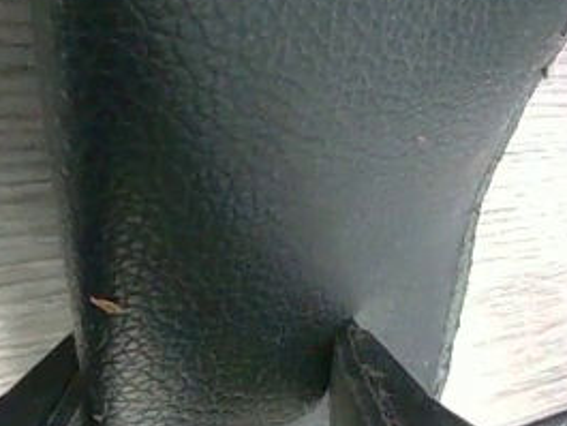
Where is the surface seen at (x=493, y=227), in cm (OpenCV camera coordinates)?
(5.1, 0.4, 23.0)

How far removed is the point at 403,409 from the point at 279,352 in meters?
0.032

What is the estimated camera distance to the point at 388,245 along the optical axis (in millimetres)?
137

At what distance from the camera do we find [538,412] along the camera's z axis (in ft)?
1.239

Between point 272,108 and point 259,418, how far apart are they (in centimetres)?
5.7

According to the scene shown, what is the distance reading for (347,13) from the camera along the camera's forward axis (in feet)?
0.325

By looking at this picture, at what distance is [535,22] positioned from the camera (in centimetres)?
13.6

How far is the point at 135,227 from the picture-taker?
95mm

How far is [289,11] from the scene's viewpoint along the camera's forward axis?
0.093 m

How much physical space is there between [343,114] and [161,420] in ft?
0.152

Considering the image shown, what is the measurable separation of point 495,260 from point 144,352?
6.08 inches

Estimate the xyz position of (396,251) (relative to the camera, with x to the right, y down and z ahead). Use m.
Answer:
(0.017, 0.006, 0.140)

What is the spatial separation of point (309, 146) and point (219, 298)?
0.021m

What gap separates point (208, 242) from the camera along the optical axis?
105 mm

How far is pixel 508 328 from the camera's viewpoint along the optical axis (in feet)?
0.949

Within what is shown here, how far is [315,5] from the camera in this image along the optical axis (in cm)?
9.5

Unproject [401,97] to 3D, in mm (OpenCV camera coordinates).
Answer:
(15, -14, 117)

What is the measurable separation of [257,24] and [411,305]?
0.261ft
